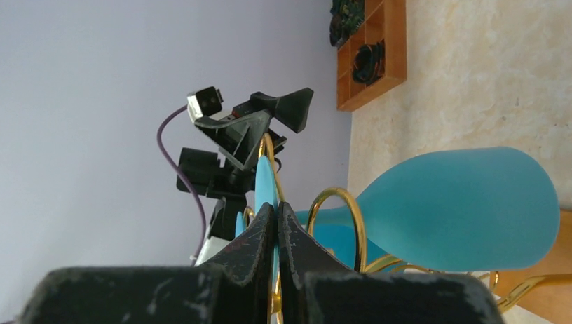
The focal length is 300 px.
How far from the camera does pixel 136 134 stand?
800 millimetres

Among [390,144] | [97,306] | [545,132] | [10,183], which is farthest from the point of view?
[10,183]

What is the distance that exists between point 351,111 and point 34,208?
87.5 centimetres

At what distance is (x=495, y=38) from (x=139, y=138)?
0.790 metres

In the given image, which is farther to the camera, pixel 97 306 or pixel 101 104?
pixel 101 104

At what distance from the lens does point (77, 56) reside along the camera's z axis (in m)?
0.765

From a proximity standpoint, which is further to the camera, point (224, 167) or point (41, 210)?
point (41, 210)

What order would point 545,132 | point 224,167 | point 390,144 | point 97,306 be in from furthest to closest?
point 390,144
point 224,167
point 545,132
point 97,306

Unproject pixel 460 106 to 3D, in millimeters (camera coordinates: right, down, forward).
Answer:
(279, -88, 482)

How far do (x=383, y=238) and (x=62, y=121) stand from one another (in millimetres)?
871

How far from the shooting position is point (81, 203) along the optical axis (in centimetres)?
77.9

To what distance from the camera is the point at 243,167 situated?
0.395 meters

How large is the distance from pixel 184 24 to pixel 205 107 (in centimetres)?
48.2

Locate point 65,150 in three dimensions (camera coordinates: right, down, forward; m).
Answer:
(-0.565, -0.030, 0.767)

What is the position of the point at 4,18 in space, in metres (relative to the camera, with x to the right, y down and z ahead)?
(-0.681, -0.347, 0.731)

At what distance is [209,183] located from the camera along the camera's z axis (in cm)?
47.1

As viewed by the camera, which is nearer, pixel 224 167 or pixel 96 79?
pixel 224 167

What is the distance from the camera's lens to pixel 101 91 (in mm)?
779

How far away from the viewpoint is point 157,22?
80.0cm

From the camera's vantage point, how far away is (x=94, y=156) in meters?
0.781

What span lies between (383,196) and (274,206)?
7.8 cm

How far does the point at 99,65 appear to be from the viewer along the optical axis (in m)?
0.777

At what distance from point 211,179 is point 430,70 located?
0.439 metres
